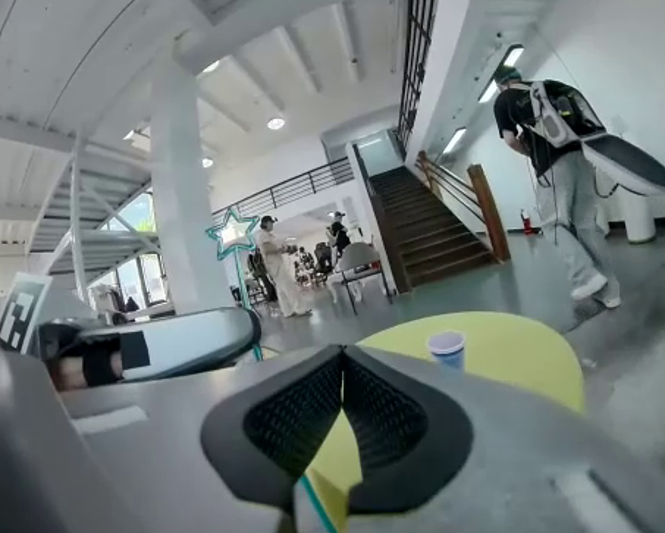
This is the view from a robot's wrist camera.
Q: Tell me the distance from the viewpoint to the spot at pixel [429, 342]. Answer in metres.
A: 0.386
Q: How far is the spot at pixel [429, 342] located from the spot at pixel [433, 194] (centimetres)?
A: 442.9
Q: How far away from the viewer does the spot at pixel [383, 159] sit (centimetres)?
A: 722.4
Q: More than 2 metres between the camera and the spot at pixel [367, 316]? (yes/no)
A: Yes
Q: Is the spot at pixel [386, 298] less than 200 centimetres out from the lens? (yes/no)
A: No
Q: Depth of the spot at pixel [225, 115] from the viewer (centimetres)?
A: 578.6
